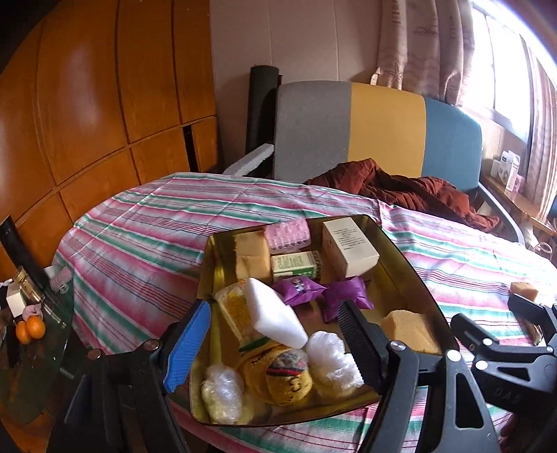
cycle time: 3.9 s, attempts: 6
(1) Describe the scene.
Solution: A round-cornered tray full of assorted packets, boxes and blocks sits in front of a bed with a striped cover. Black robot arms with blue fingers reach in from the bottom of the picture. Behind the bed are a grey, yellow and blue headboard, wooden panels on the left and a curtained window on the right.
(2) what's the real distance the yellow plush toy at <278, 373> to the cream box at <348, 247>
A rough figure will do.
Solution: approx. 197 millimetres
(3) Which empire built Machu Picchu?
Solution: The Inca Empire
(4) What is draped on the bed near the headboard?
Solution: A reddish-brown cloth
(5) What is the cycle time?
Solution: The cycle time is 3.9 s.
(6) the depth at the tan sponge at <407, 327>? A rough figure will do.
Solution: approx. 192 millimetres
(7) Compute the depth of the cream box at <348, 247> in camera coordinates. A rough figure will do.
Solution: approx. 293 millimetres
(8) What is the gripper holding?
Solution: The gripper doesn't appear to be holding anything.
